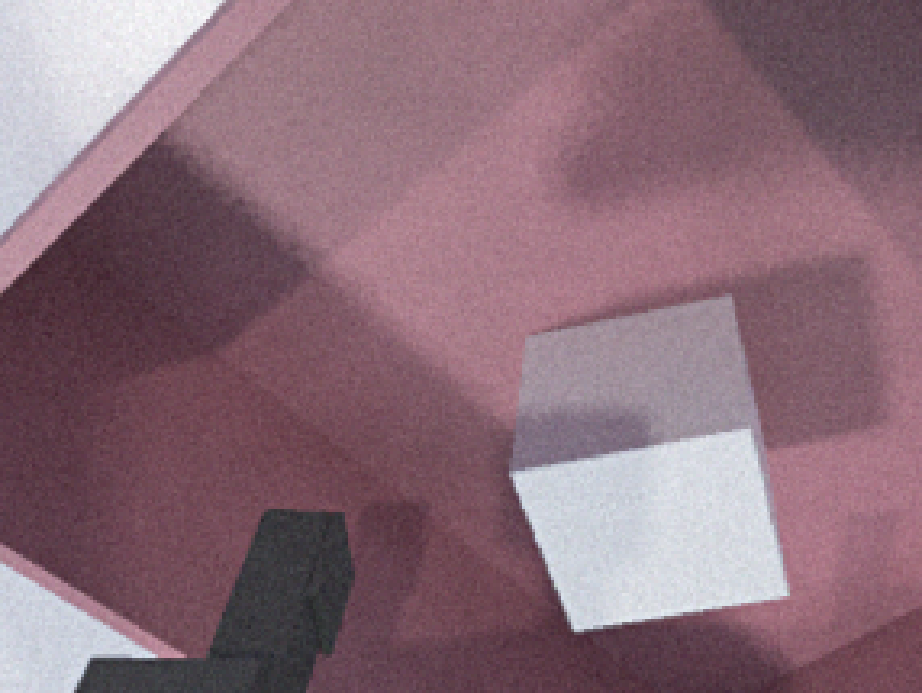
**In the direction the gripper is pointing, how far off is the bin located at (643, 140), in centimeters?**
7.9 centimeters

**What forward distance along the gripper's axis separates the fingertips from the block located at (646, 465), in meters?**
0.035 meters

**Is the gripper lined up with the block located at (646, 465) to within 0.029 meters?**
yes

